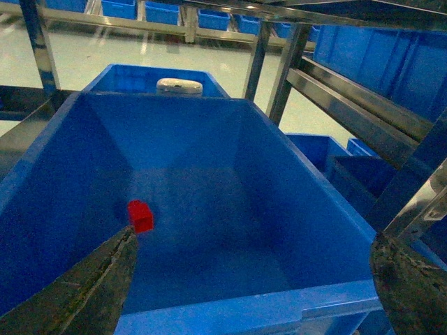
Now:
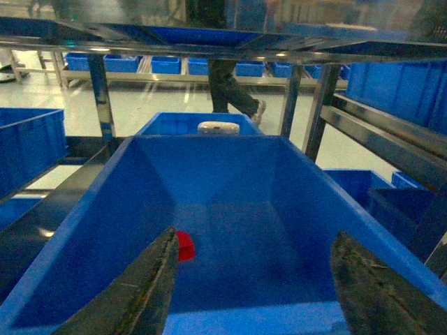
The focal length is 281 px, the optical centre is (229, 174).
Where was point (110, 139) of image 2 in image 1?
[53, 92]
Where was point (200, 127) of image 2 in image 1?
[159, 84]
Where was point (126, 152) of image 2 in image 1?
[72, 112]
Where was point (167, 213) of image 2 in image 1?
[123, 179]
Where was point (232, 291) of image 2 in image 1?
[193, 263]
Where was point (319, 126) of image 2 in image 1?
[285, 90]
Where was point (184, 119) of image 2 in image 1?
[141, 74]
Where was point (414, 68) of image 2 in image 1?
[383, 36]
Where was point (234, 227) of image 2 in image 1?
[195, 195]
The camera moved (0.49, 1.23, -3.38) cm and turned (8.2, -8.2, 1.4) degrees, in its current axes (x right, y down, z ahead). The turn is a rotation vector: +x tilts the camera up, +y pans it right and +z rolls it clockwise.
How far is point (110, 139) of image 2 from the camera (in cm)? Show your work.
Match in image 1: (53, 92)
Lens distortion: small
Corrected for the turn = (53, 92) rotated by (-8.2, 8.2, -1.4) degrees = (107, 142)
Parallax in x = 107 − 110 = -3 px, too small to triangulate
Estimated depth ≈ 102.4 cm
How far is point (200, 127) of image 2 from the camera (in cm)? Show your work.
Match in image 1: (159, 84)
Lens distortion: small
Corrected for the turn = (159, 84) rotated by (-8.2, 8.2, -1.4) degrees = (201, 130)
Parallax in y = 130 − 127 = 3 px, too small to triangulate
Estimated depth ≈ 89.0 cm
